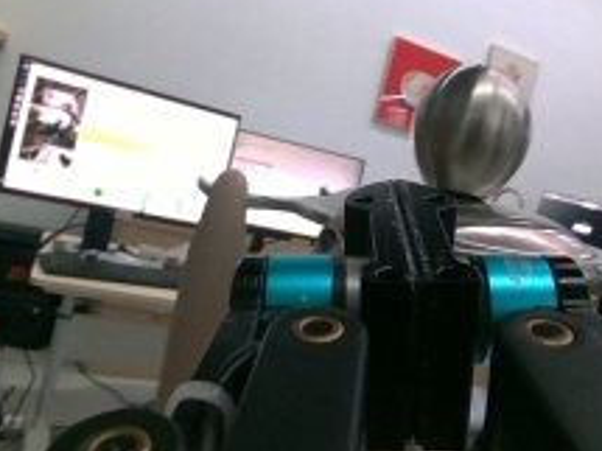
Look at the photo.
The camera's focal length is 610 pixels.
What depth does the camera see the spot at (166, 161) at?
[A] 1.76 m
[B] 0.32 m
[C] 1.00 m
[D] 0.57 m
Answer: A
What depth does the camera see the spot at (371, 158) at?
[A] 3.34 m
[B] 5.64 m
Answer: A
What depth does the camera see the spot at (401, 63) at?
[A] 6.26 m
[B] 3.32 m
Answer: B
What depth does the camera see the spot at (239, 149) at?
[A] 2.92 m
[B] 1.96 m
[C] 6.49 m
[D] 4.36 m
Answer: B
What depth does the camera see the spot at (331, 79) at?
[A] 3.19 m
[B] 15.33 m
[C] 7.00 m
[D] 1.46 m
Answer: A
